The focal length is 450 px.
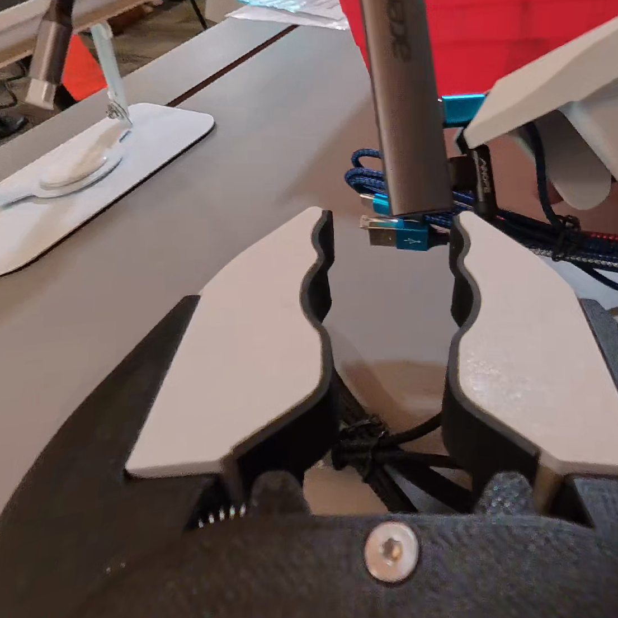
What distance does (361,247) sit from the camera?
0.273 metres

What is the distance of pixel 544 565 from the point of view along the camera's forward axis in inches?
1.93

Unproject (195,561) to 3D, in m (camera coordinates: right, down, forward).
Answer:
(-0.011, 0.027, 0.057)

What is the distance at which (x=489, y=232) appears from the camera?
0.104 meters

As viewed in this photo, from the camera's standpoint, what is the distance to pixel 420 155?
0.134m

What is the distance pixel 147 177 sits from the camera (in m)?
0.419

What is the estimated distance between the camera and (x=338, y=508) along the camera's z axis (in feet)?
0.623

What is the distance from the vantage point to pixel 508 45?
0.887 feet

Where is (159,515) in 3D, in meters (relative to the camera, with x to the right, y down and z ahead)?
(-0.017, 0.025, 0.066)

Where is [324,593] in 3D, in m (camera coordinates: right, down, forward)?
(0.003, 0.029, 0.052)

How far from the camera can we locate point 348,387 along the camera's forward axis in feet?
0.719

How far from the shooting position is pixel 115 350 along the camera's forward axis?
293mm
